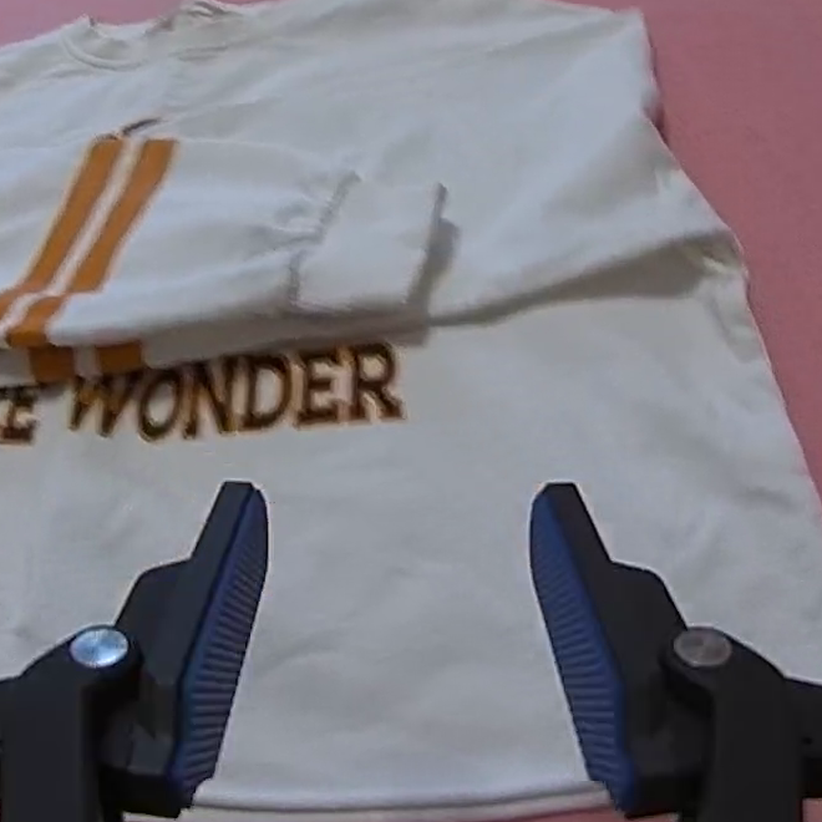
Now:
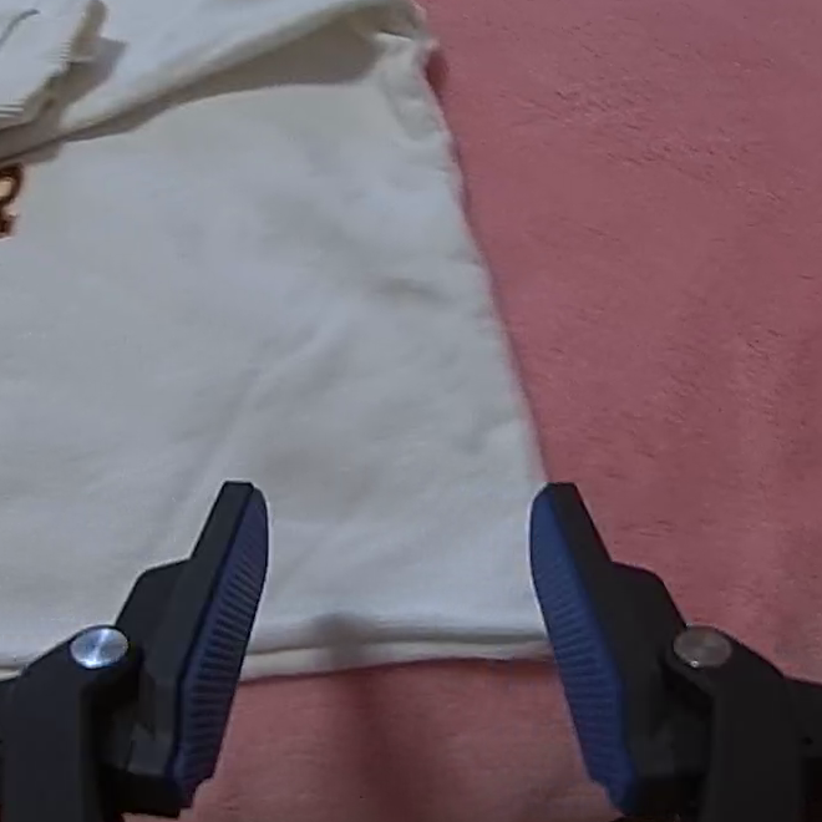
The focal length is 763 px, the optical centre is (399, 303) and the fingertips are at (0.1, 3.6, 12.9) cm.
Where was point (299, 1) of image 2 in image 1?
[645, 224]
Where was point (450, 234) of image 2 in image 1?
[789, 451]
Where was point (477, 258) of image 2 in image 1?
[807, 471]
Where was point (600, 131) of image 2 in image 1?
out of view
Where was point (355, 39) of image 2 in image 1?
[685, 262]
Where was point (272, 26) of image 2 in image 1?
[625, 247]
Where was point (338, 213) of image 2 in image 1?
[704, 428]
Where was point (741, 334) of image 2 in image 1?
out of view
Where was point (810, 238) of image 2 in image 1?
out of view
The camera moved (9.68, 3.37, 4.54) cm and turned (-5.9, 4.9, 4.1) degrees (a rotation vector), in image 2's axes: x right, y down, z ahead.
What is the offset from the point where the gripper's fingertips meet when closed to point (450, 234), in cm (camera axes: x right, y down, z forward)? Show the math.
Same point in image 1: (789, 451)
Lens distortion: too large to triangulate
Estimated depth ≈ 19.0 cm
Right of the camera = (x − centre x) × depth / focal length = (450 − 399) × 19.0 / 763 = 1.3 cm
Down from the camera = (y − centre y) × depth / focal length = (234 − 303) × 19.0 / 763 = -1.7 cm
Offset = (right, down, depth) − fingertips = (1.3, -1.7, 19.0) − (0.1, 3.6, 12.9) = (1.2, -5.3, 6.1) cm
Is that point where the fingertips would close? no
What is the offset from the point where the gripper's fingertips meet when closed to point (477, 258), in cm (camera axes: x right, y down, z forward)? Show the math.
Same point in image 1: (807, 471)
Lens distortion: too large to triangulate
Estimated depth ≈ 18.7 cm
Right of the camera = (x − centre x) × depth / focal length = (477 − 399) × 18.7 / 763 = 1.9 cm
Down from the camera = (y − centre y) × depth / focal length = (258 − 303) × 18.7 / 763 = -1.1 cm
Offset = (right, down, depth) − fingertips = (1.9, -1.1, 18.7) − (0.1, 3.6, 12.9) = (1.8, -4.7, 5.8) cm
Is that point where the fingertips would close? no
